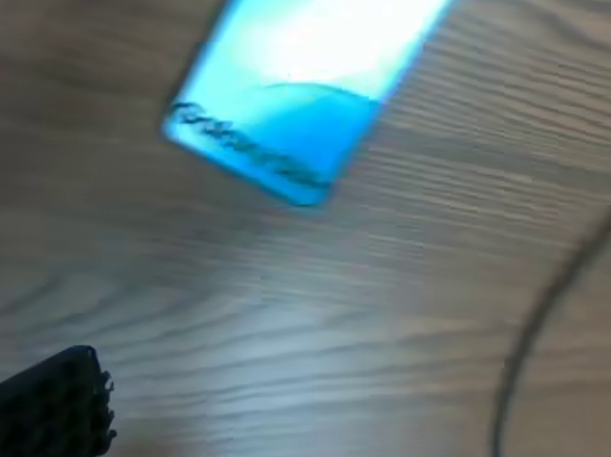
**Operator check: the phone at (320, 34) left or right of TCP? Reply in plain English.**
Measured against the claw, the phone at (320, 34) lies left.

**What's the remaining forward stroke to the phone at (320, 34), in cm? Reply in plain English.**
Only counting the approach direction, the phone at (320, 34) is forward of the fingertip plane by 15.6 centimeters.

